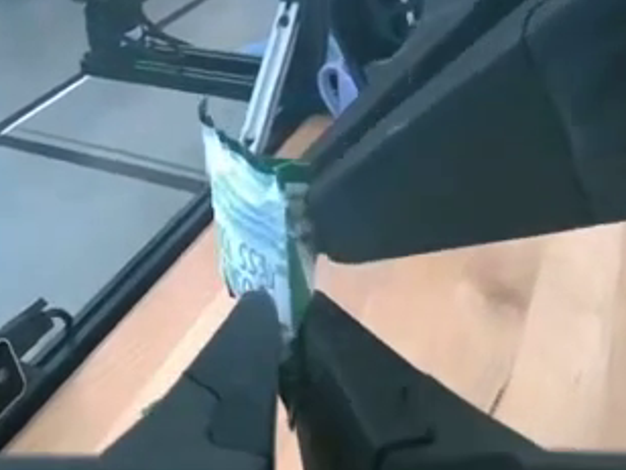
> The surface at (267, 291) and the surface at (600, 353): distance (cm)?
It comes to 36.0 centimetres.
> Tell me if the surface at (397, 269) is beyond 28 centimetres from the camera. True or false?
True
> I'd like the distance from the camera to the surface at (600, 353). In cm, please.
Its depth is about 41.6 centimetres.
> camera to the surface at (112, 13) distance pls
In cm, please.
Estimated at 70.2 centimetres.
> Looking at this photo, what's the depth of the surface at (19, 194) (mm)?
Roughly 1966 millimetres from the viewpoint.
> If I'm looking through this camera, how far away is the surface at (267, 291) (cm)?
It's 10.6 centimetres away.
